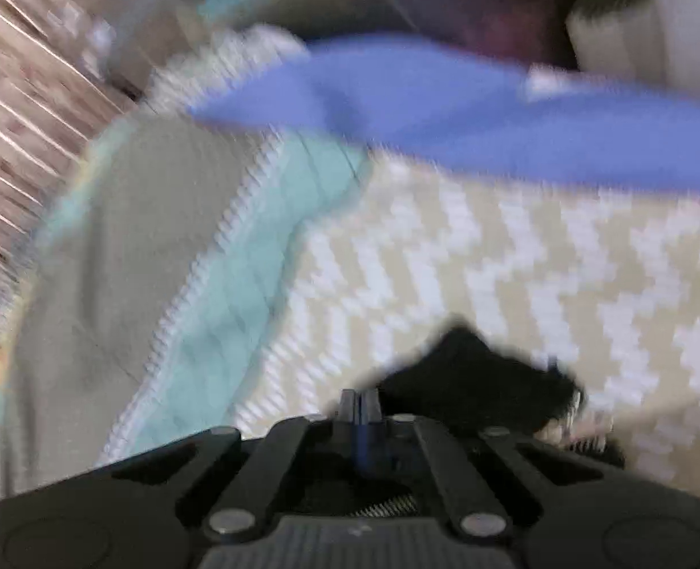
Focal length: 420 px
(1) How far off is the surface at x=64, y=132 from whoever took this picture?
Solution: That's 71.4 cm.
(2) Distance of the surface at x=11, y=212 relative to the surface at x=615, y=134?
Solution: Looks like 101.3 cm.
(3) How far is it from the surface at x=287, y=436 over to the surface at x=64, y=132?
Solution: Straight line: 93.5 cm.
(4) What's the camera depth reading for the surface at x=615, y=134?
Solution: Its depth is about 12.6 cm.
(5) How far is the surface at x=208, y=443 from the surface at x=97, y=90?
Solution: Looks like 92.8 cm.
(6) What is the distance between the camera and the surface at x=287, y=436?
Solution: That's 8.5 cm.
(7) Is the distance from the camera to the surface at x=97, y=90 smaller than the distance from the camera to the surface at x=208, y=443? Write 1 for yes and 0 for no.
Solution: 0
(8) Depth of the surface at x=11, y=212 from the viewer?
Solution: About 69.8 cm from the camera.
